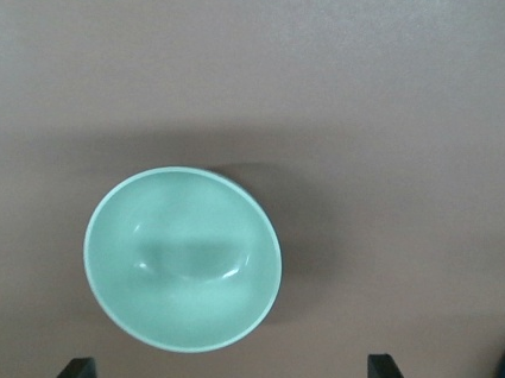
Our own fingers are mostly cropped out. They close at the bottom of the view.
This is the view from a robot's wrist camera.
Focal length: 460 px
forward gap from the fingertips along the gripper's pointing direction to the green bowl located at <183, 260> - 20.1 cm
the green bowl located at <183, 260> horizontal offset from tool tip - left: 5.1 cm
